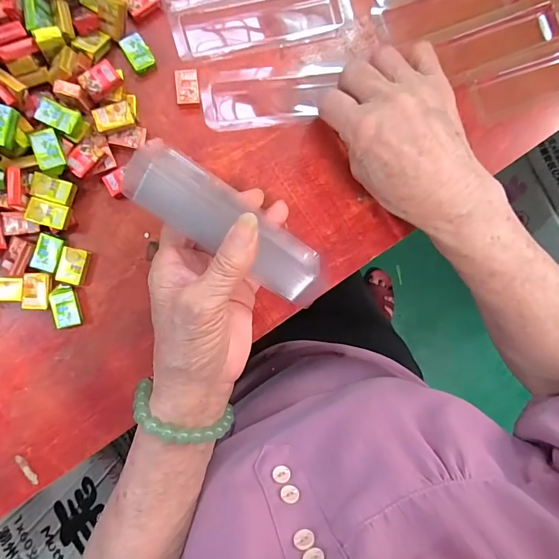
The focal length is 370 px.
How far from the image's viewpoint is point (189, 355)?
8.18 inches

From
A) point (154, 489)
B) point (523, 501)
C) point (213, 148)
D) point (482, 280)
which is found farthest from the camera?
point (213, 148)

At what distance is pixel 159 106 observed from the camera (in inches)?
11.29

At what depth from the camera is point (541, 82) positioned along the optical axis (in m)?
0.323

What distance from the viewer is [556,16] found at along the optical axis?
32.2 centimetres

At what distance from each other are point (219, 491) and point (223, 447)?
40mm

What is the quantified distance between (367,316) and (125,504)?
41.7 cm

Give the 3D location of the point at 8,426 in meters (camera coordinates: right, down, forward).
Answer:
(-0.193, 0.105, 0.263)

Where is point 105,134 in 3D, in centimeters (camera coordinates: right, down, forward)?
(-12.5, -10.4, 27.0)

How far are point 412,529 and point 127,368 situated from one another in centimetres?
21.4

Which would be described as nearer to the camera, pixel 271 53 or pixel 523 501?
pixel 523 501

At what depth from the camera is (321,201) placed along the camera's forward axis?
29.8 cm

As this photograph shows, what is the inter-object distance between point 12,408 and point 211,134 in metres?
0.247

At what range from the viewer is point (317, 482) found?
0.250m

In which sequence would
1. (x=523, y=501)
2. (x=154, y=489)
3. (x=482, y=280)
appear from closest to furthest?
(x=523, y=501), (x=154, y=489), (x=482, y=280)

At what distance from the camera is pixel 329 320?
0.573 metres

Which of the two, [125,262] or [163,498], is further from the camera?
[125,262]

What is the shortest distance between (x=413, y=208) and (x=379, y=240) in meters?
0.055

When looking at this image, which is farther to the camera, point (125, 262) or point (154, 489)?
point (125, 262)

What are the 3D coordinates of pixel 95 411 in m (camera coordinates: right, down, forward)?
(-0.133, 0.096, 0.268)

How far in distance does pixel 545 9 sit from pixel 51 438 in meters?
0.526

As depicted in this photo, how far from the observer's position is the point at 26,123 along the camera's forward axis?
0.256 m

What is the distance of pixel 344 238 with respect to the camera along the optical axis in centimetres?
29.9
